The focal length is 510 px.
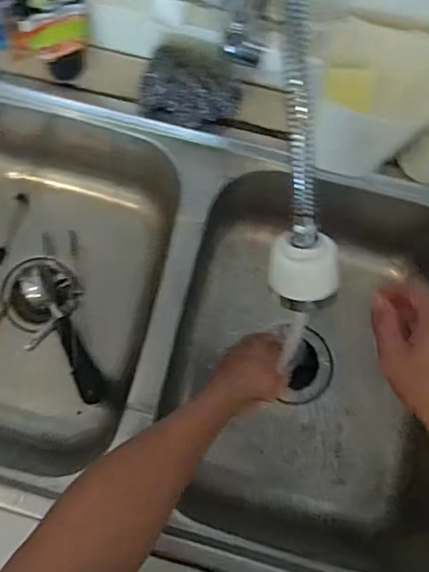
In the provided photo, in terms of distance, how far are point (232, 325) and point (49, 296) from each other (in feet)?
0.875

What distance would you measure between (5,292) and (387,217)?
581mm

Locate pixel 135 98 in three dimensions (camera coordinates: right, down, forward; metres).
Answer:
(-0.101, -0.236, 0.608)

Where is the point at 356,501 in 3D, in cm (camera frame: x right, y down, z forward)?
(17.6, 27.3, 70.0)

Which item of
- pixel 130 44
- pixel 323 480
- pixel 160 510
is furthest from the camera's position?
pixel 323 480

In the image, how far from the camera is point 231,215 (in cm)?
71.1

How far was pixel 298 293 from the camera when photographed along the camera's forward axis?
1.257 feet

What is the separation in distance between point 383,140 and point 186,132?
21.8cm

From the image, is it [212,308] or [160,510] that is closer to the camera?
[160,510]

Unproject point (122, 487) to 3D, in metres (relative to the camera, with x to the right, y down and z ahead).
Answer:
(-0.072, 0.149, 0.383)

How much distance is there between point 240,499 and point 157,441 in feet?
1.069

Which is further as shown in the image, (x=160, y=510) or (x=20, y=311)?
(x=20, y=311)

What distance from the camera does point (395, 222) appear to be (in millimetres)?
786

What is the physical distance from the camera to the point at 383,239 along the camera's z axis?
80.4 cm

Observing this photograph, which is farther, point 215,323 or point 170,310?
point 215,323

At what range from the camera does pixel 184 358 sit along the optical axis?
0.715 metres

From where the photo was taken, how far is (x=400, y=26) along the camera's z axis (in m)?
0.523

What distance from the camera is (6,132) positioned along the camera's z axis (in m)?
0.680

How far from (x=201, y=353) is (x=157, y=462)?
316mm

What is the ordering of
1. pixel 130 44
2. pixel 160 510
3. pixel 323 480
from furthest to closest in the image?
pixel 323 480
pixel 130 44
pixel 160 510

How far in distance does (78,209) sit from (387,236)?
468 mm

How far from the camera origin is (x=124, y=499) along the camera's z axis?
0.382 metres

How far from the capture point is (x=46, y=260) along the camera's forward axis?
0.746 m
